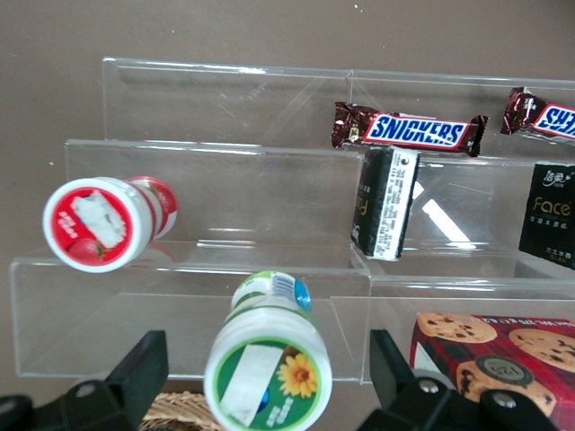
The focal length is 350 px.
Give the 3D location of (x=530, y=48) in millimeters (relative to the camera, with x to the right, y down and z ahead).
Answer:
(248, -174, 357)

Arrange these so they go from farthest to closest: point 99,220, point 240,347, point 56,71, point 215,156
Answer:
point 56,71 → point 215,156 → point 99,220 → point 240,347

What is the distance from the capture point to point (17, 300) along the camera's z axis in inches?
8.59

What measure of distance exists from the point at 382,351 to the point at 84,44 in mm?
388

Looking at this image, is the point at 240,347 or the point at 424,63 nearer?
the point at 240,347

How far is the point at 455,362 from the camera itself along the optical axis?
0.179 m

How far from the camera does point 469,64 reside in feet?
1.168

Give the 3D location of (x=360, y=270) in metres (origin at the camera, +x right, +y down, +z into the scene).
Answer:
(0.047, 0.037, 0.236)

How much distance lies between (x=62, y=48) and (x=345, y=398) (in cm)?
48.0

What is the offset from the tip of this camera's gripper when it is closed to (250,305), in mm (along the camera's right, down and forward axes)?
(-10, -10, 12)

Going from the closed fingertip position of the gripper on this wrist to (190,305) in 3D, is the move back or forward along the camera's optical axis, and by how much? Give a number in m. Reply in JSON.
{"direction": "forward", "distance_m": 0.078}

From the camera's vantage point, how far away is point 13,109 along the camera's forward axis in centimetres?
34.4

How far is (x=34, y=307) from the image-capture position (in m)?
0.223

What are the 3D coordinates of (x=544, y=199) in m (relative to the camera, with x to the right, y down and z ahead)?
(0.196, -0.013, 0.265)

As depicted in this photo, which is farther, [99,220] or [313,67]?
[313,67]

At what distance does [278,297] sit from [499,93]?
1.099 feet

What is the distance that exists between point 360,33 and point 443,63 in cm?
9.1

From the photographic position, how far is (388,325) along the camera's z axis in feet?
0.774

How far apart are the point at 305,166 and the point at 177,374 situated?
0.600 ft

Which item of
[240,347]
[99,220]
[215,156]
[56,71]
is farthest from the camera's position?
[56,71]

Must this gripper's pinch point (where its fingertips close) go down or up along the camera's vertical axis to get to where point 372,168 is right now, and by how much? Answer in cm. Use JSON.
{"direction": "up", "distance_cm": 8.7}

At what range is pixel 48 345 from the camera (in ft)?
0.743

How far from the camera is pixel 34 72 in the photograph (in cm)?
34.0

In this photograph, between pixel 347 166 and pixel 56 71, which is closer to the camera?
pixel 347 166

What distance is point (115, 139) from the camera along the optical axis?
13.84 inches

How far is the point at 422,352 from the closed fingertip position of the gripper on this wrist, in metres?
0.111

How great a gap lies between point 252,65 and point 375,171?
0.191 meters
